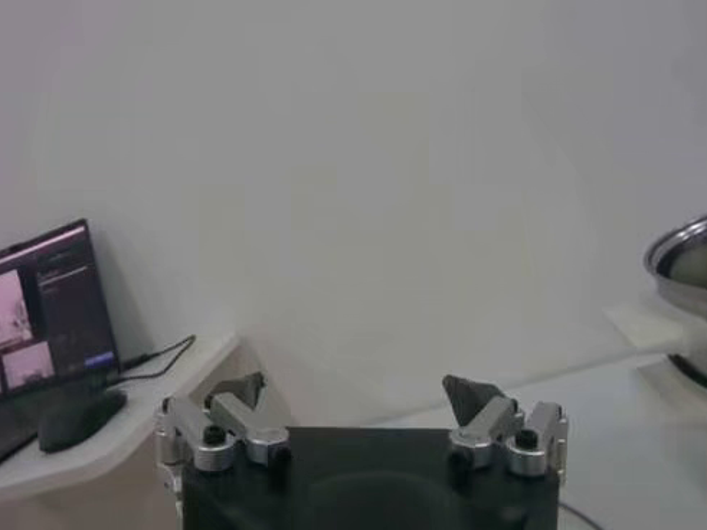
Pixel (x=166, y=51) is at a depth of 27 in.
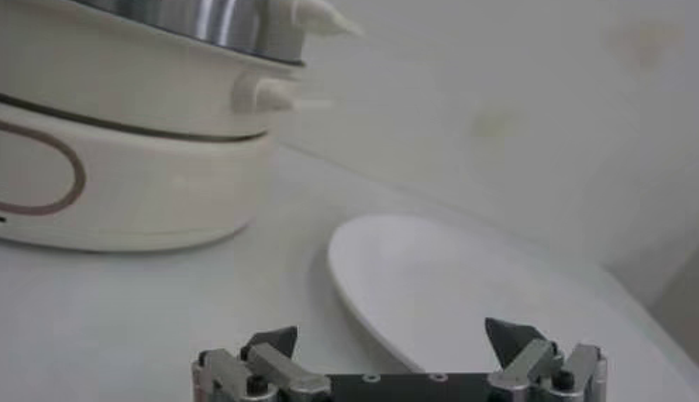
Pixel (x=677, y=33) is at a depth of 25 in.
